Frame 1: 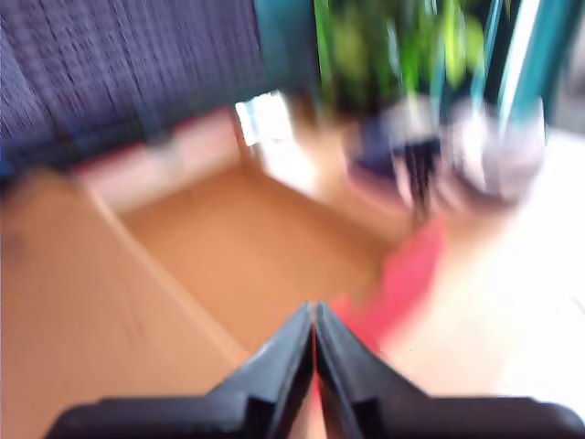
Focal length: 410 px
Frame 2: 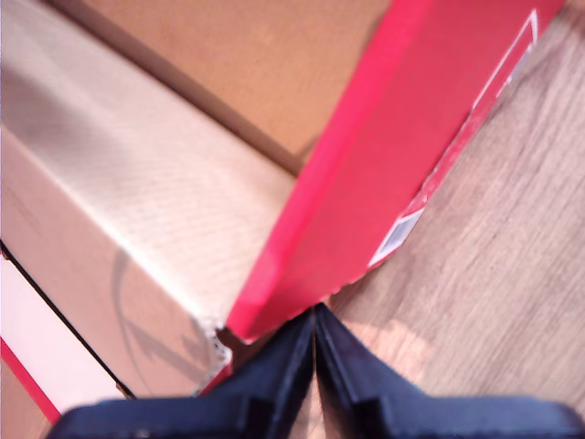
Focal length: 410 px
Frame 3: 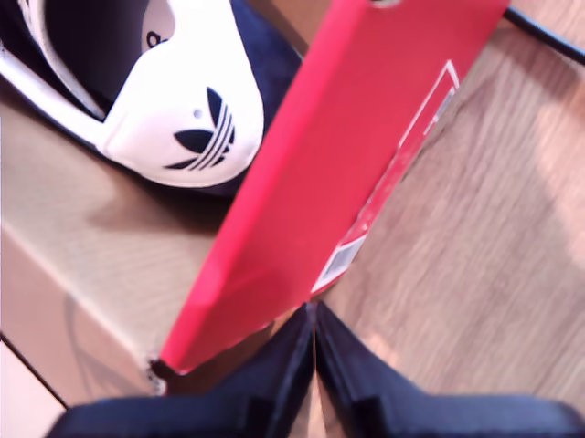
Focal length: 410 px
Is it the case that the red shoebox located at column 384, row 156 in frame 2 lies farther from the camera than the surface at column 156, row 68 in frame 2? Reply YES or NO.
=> NO
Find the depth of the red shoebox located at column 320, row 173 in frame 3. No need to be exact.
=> about 9 centimetres
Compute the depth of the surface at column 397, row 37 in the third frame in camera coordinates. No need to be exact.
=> about 8 centimetres
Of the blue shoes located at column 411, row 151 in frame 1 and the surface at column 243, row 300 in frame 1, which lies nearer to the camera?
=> the surface at column 243, row 300 in frame 1
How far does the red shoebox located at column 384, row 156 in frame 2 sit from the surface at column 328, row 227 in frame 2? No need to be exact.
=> about 2 centimetres
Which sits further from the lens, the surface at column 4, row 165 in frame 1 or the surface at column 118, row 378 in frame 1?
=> the surface at column 4, row 165 in frame 1
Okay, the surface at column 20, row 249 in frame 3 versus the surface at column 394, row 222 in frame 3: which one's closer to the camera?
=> the surface at column 20, row 249 in frame 3
